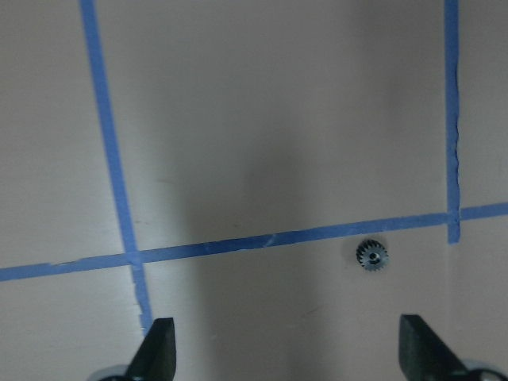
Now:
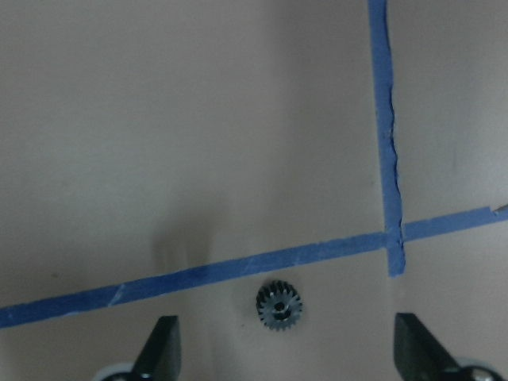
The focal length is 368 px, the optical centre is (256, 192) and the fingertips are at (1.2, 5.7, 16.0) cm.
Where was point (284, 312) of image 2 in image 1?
[375, 260]
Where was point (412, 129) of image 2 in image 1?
[471, 145]
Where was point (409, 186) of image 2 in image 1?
[466, 183]
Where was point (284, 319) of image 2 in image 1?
[376, 264]
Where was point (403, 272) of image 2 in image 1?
[458, 241]
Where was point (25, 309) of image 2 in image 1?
[215, 244]
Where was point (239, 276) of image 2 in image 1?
[346, 235]
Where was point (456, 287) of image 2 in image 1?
[497, 255]
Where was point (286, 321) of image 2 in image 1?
[377, 265]
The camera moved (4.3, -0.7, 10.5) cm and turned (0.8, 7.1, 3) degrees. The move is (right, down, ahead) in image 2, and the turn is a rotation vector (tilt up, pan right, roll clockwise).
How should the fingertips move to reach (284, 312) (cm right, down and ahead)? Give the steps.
Same point in image 1: (375, 260)
Lens distortion: small
Corrected for the turn = (375, 260) rotated by (-0.8, -7.1, -3) degrees = (330, 258)
Disparity in y = 258 − 312 = -54 px
Pixels from centre = 258 − 192 = 66 px
Depth = (focal length × move down − pixels from centre × move ahead) ÷ disparity = (368 × (-0.7) − 66 × 10.5) ÷ (-54) = (-257.6 − 693) ÷ (-54) = -950.6 ÷ (-54) = 17.6 cm
Right of the camera = (x − centre x) × depth ÷ focal length = (284 − 256) × 17.6 ÷ 368 = 1.3 cm
Down from the camera = (y − centre y) × depth ÷ focal length = (312 − 192) × 17.6 ÷ 368 = 5.7 cm
From the fingertips = (right, down, depth) − fingertips = (1.3, 5.7, 17.6) − (1.2, 5.7, 16.0) = (0.1, 0.0, 1.6) cm
Is that point where the fingertips would close? no
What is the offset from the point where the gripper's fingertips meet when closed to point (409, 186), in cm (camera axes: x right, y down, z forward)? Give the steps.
Same point in image 1: (466, 183)
Lens distortion: small
Corrected for the turn = (466, 183) rotated by (-0.8, -7.1, -3) degrees = (409, 179)
Disparity in y = 179 − 186 = -7 px, too small to triangulate
Estimated depth ≈ 18.6 cm
Right of the camera = (x − centre x) × depth ÷ focal length = (409 − 256) × 18.6 ÷ 368 = 7.7 cm
Down from the camera = (y − centre y) × depth ÷ focal length = (186 − 192) × 18.6 ÷ 368 = -0.3 cm
From the fingertips = (right, down, depth) − fingertips = (7.7, -0.3, 18.6) − (1.2, 5.7, 16.0) = (6.5, -6.0, 2.6) cm
Is that point where the fingertips would close? no
